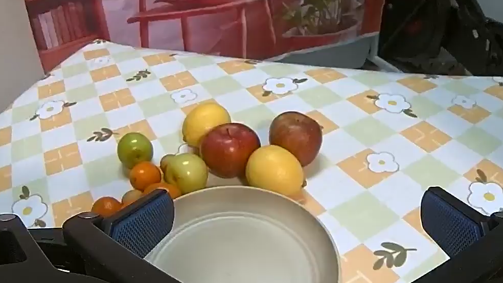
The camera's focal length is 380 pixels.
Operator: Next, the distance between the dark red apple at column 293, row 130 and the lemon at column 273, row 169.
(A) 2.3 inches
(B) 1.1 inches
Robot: A
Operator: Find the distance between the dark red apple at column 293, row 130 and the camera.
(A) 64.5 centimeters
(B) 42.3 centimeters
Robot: B
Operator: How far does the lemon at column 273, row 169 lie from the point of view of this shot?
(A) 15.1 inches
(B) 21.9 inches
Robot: A
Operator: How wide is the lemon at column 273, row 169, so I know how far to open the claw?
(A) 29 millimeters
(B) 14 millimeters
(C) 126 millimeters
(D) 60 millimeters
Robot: D
